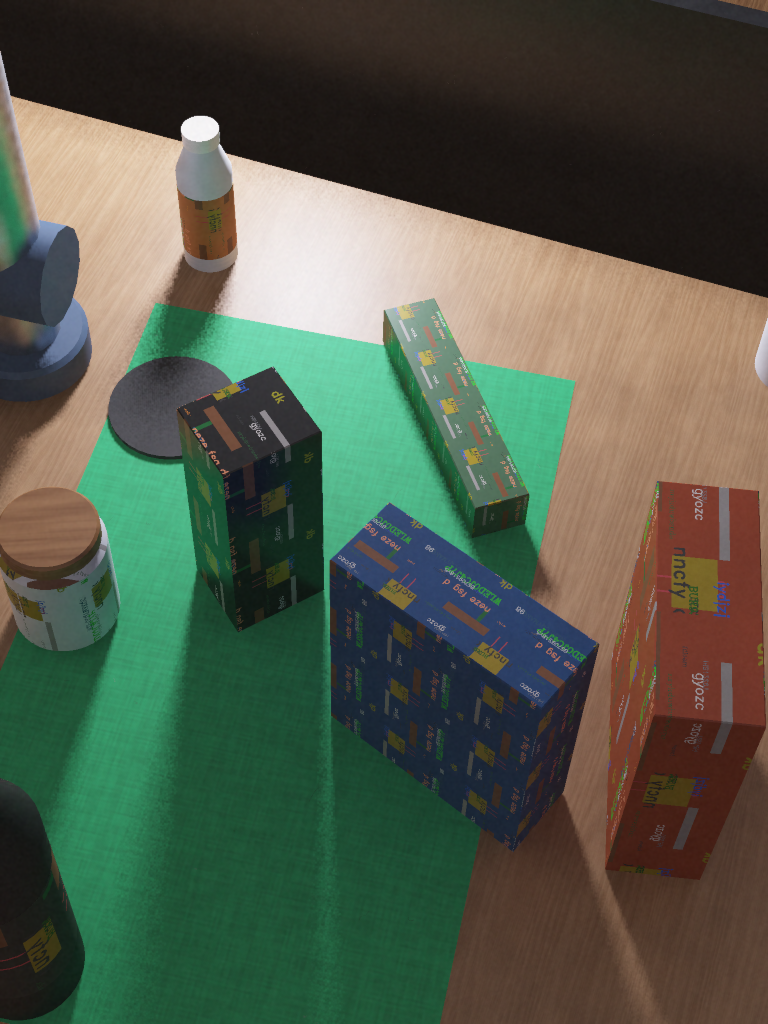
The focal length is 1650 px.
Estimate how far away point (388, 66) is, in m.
1.481
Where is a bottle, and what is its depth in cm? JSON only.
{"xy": [206, 197], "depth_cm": 134.4}
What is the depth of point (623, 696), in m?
1.094
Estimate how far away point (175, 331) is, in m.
1.373
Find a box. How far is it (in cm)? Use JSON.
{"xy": [254, 496], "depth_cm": 108.6}
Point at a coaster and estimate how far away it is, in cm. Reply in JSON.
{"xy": [157, 401], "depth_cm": 132.4}
